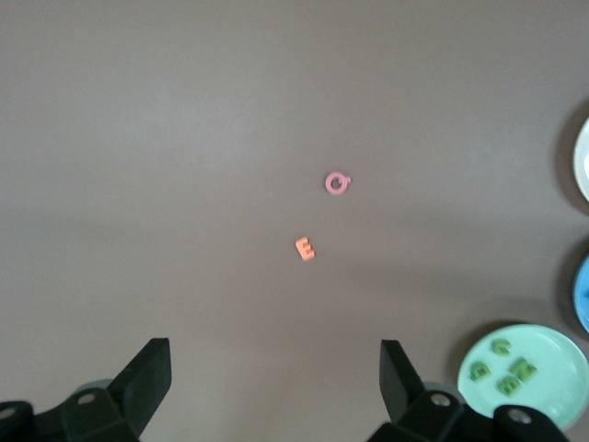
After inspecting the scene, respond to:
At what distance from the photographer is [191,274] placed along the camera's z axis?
597mm

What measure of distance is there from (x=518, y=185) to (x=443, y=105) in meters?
0.169

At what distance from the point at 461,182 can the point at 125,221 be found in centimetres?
54.3

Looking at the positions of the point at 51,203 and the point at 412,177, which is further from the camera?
the point at 51,203

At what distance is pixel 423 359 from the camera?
59.2 cm

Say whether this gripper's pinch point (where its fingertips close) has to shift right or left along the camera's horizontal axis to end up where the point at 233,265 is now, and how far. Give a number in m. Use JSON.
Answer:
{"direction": "left", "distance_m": 0.096}

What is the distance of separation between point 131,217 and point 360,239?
378mm

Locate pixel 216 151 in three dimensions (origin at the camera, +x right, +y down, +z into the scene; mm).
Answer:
(-128, -116, 564)

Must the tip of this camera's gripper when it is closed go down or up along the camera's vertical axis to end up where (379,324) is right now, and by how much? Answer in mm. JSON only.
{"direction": "down", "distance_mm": 102}

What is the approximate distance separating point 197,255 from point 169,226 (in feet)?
0.214

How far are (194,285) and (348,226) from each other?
275mm

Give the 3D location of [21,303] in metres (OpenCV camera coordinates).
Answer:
(-0.489, 0.139, 0.627)

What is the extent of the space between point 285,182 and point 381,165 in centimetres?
15.1

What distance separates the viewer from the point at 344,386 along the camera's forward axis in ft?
1.996

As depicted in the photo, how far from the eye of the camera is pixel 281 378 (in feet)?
2.015

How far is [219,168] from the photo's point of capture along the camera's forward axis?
1.861 feet

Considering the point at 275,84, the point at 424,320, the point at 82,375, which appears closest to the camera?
the point at 275,84

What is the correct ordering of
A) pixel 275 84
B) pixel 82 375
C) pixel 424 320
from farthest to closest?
pixel 82 375 > pixel 424 320 > pixel 275 84

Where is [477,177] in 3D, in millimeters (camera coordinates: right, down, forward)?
(275, -73, 543)

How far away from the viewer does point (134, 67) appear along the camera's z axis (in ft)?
1.814

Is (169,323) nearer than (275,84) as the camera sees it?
No

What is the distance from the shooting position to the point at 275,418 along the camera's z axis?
627 millimetres

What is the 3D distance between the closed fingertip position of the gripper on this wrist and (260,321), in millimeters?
452

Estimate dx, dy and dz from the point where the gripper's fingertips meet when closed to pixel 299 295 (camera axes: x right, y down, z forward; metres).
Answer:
(0.014, 0.054, 0.425)

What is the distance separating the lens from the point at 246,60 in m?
0.541

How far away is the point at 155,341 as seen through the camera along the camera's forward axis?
0.145 meters

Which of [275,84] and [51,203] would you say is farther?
[51,203]
